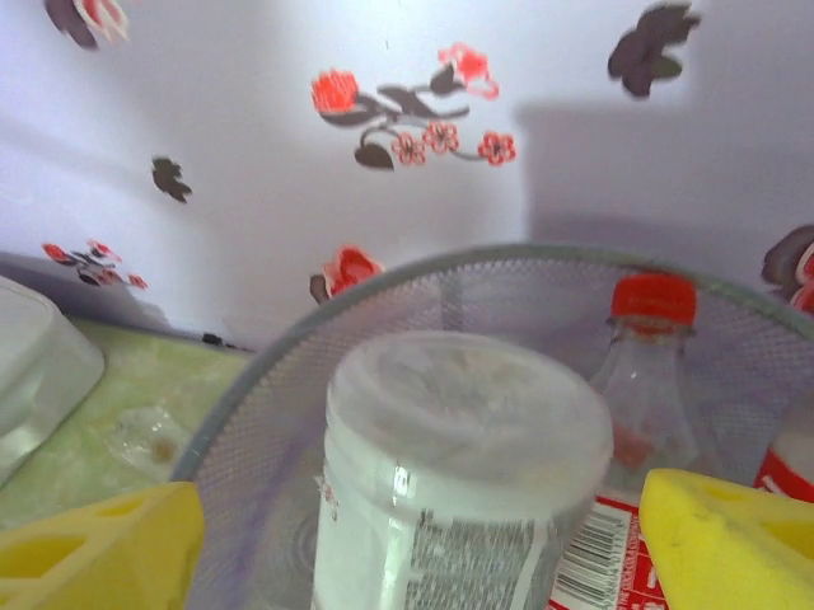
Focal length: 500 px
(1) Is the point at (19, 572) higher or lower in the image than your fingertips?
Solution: In the image, the point at (19, 572) appears lower than the fingertips.
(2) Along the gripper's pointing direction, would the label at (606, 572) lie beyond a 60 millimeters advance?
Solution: No
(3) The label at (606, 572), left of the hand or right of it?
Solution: It's right for the label at (606, 572).
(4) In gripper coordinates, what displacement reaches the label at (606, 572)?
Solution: Move 58 millimeters right, 66 millimeters down and 34 millimeters forward.
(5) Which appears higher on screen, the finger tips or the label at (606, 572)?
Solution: In the image, the finger tips appear higher than the label at (606, 572).
